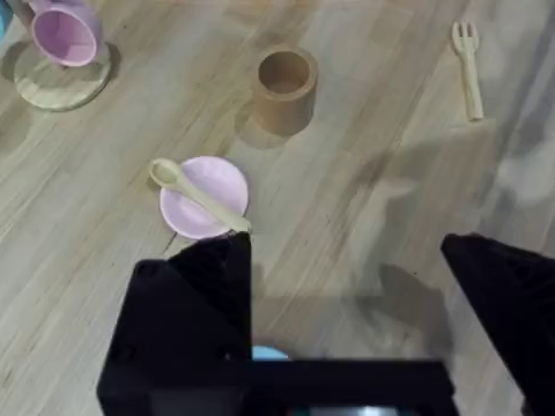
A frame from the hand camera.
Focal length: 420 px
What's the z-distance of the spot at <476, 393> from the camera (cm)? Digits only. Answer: 32.9
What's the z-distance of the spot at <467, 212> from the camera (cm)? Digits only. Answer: 37.9
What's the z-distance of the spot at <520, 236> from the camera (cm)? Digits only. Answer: 37.1
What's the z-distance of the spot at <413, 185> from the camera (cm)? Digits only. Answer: 38.8
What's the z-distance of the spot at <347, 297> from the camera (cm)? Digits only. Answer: 35.3
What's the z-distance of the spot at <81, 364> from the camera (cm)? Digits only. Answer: 33.3
